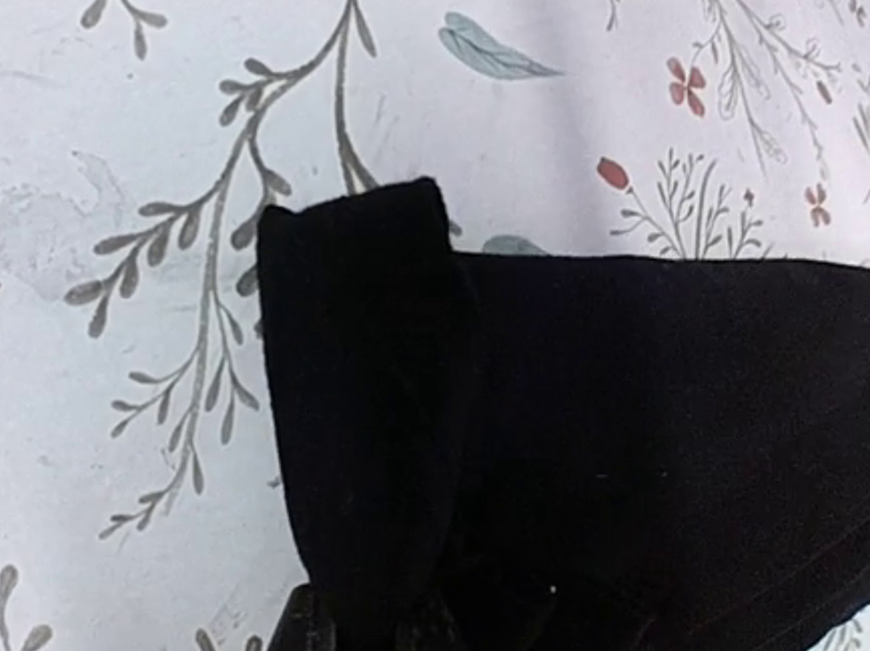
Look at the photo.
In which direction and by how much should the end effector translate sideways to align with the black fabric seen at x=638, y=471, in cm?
Roughly 4.9 cm right.
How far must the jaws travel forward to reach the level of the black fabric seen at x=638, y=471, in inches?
0.9 in in the pointing direction.
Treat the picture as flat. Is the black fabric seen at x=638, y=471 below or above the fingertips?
The black fabric seen at x=638, y=471 appears above the fingertips in the picture.
